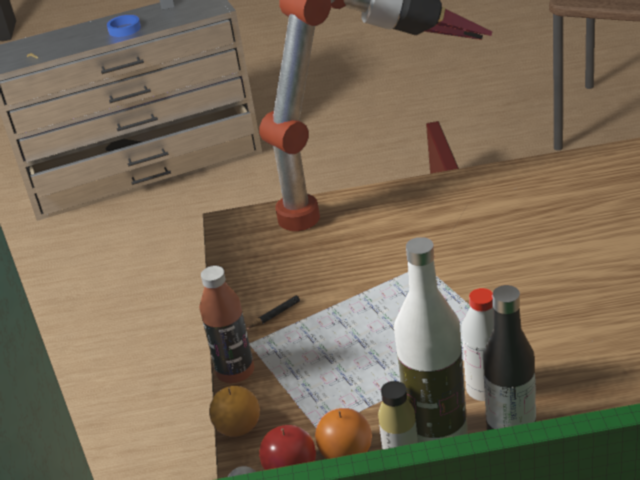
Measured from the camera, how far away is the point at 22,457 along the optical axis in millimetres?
1721

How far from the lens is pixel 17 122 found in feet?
10.134

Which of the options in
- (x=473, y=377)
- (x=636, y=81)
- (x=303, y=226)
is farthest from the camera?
(x=636, y=81)

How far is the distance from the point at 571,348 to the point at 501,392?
0.780 ft

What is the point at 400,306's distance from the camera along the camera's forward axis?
62.48 inches

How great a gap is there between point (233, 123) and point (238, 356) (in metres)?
1.871

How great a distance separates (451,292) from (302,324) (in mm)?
222

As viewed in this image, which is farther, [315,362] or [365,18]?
[365,18]

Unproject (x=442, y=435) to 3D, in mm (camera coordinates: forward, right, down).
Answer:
(1315, 147, 235)

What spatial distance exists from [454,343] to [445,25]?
0.804m

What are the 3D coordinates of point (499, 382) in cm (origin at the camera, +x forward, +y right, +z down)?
(126.4, 20.7, 16.4)

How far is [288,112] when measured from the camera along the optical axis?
5.474ft

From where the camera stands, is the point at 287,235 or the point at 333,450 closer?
the point at 333,450

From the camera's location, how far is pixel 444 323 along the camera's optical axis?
4.041ft

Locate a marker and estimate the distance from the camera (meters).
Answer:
(276, 311), 1.599 meters

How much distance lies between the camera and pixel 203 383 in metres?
2.607

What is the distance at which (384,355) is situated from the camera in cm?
150.6

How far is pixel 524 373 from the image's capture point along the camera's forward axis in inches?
49.43
